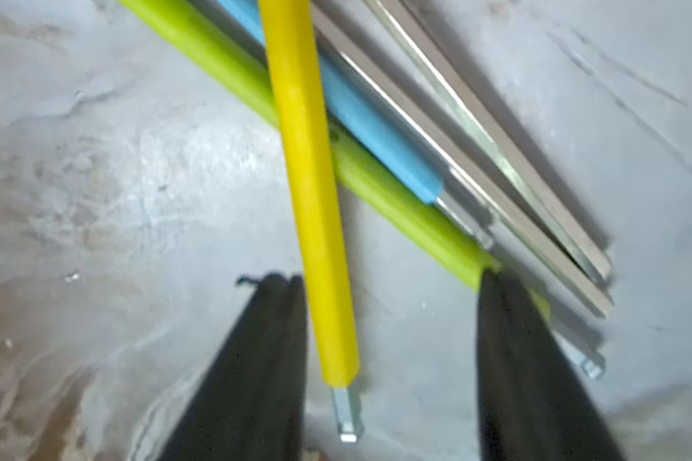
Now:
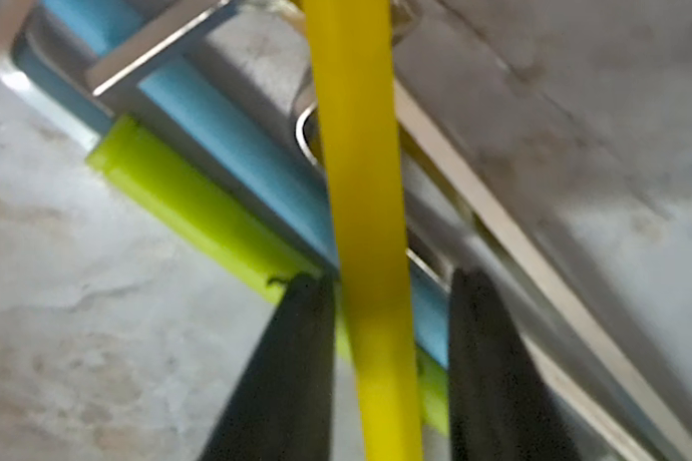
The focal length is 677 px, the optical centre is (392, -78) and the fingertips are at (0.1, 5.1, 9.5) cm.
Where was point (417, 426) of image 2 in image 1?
[333, 182]
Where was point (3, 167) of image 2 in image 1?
out of view
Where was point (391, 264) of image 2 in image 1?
[298, 17]
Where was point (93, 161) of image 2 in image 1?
out of view
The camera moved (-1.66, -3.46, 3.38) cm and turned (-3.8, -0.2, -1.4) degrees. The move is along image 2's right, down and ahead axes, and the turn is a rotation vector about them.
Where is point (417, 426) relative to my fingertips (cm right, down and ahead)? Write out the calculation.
In image 1: (333, 182)
Lens distortion: small
Without the rotation = (333, 182) rotated by (3.8, 0.2, 1.4) degrees = (331, 130)
Disparity in y = 130 − 426 = -296 px
Pixels from centre = 130 − (-78) = 208 px
Depth = (focal length × move down − pixels from centre × move ahead) / disparity = (677 × (-3.46) − 208 × 3.38) / (-296) = (-2342.42 − 703.04) / (-296) = -3045.46 / (-296) = 10.3 cm
Right of the camera ≈ 0.4 cm
Down from the camera ≈ 7.2 cm
From the fingertips = (right, down, depth) − fingertips = (0.4, 7.2, 10.3) − (0.1, 5.1, 9.5) = (0.3, 2.1, 0.8) cm
Between the fingers? no
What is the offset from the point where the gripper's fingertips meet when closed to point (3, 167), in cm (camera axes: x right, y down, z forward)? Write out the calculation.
In image 1: out of view, so can't triangulate
Depth by eye ≈ 10.8 cm
Right of the camera ≈ -6.2 cm
Down from the camera ≈ 3.7 cm
From the fingertips = (right, down, depth) − fingertips = (-6.2, 3.7, 10.8) − (0.1, 5.1, 9.5) = (-6.3, -1.4, 1.3) cm
Between the fingers? no
